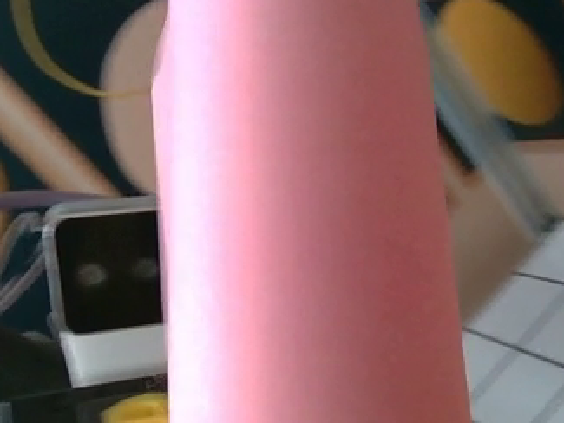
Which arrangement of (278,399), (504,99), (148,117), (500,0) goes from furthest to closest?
(504,99), (148,117), (500,0), (278,399)

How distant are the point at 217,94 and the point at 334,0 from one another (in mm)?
21

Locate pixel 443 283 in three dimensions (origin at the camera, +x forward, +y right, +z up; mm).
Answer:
(90, 21, -10)

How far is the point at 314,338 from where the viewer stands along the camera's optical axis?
0.258 feet

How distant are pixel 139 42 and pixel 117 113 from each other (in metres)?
0.080

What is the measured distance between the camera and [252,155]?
0.088m

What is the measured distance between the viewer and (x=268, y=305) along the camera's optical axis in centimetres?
8.1

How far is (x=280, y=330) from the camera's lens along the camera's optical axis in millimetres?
79

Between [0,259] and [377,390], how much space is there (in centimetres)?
71.6

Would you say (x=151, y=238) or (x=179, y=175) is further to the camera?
(x=151, y=238)

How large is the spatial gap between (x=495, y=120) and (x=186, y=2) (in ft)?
2.738

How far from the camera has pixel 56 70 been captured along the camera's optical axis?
739 mm

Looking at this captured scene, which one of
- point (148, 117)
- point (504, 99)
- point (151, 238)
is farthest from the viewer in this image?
point (504, 99)

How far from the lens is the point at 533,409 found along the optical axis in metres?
0.648

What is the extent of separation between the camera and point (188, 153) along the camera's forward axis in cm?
9.4

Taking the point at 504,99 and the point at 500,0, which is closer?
the point at 500,0

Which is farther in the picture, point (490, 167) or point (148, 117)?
point (490, 167)

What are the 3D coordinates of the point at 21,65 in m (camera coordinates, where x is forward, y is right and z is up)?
(0.729, -0.264, 0.148)

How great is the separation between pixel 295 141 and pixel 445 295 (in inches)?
1.11

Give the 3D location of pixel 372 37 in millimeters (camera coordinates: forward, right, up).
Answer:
(98, 13, 24)

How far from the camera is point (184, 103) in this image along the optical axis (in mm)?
97

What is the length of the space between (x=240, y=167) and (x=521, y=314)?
760 mm

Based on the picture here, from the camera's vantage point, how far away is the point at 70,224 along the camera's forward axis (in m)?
0.228
